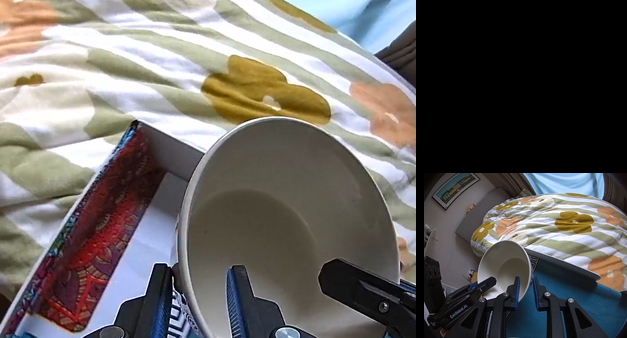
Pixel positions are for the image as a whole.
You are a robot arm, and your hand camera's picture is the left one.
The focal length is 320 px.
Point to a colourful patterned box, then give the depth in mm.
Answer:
[101,239], 205 mm

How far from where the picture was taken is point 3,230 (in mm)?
357

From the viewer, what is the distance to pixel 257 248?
15.9cm

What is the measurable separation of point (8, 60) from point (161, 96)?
1.002 feet

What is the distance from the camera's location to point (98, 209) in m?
0.201

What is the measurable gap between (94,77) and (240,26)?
0.440 m

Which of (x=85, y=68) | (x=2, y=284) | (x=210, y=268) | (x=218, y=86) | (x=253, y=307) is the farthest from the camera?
(x=218, y=86)

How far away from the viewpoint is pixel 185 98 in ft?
1.812

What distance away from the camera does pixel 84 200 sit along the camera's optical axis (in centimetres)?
18.2

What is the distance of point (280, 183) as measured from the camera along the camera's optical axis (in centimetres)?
16.4

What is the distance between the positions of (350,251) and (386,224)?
2.5cm

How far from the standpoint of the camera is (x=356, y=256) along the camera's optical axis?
0.512 ft

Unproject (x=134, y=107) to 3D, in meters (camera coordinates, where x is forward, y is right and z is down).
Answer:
(0.505, -0.117, -0.102)

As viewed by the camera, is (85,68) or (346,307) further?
(85,68)

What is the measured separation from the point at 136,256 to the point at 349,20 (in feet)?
4.022

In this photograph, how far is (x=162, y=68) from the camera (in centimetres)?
58.0

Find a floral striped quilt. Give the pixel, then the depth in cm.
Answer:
(96, 46), 56.4 cm

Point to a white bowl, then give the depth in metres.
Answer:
(284,208), 0.168 metres

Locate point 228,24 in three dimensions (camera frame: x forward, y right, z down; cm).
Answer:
(76.3, 5.3, -37.1)

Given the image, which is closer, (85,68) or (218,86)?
(85,68)
